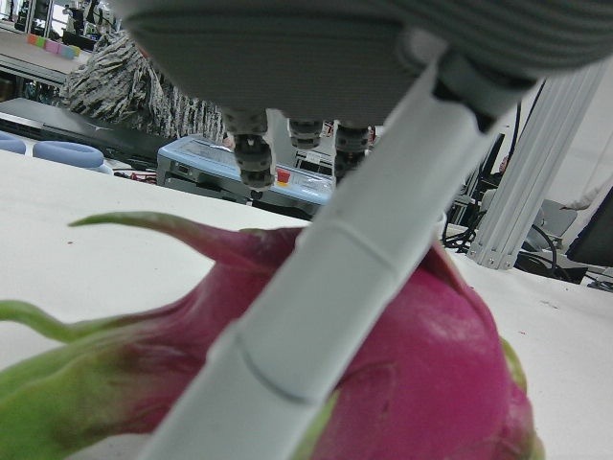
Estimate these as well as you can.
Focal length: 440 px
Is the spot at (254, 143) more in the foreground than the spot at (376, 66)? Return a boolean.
false
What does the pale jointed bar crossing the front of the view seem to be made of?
It seems to be made of smooth, light grey plastic.
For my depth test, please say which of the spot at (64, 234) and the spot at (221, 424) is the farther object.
the spot at (64, 234)
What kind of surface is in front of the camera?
It is a flat white tabletop.
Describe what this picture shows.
A pink dragon fruit with green-tipped scales lies on a white table behind a pale jointed robot finger, with lab equipment in the background.
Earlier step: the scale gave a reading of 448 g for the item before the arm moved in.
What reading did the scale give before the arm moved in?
The scale read 448 g.
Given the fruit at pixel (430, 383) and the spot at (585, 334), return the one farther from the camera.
the spot at (585, 334)
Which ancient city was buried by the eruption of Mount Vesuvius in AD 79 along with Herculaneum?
Pompeii
